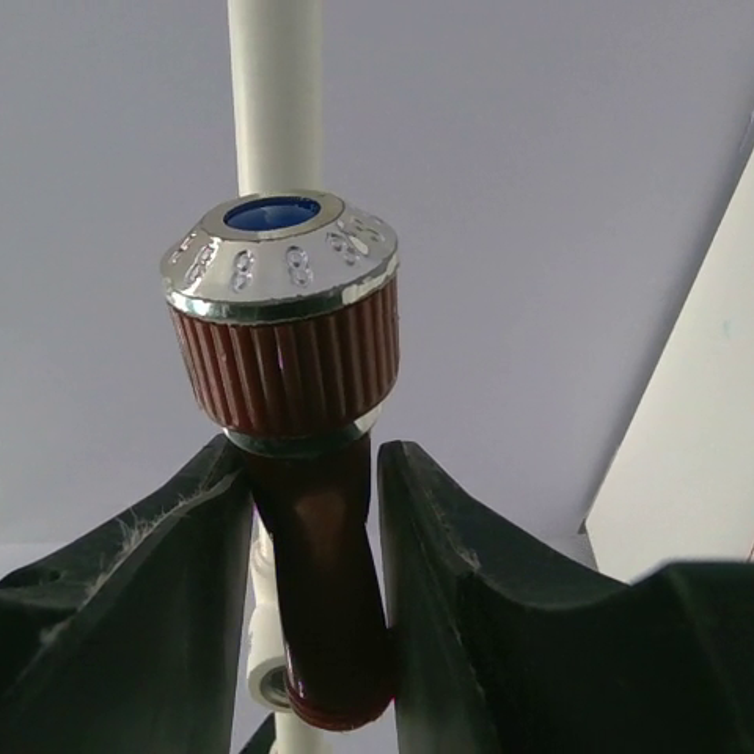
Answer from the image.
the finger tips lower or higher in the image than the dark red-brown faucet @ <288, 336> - lower
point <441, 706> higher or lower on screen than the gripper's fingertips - lower
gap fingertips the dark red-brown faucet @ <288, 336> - 66 mm
